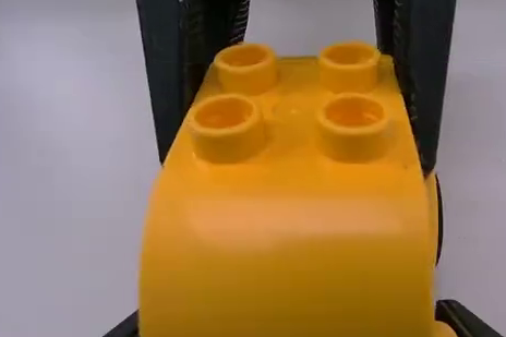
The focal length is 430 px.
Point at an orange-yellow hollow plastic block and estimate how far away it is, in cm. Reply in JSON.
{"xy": [288, 263], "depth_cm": 4.7}
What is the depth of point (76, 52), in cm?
20.1
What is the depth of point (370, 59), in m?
0.07
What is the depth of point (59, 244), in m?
0.12
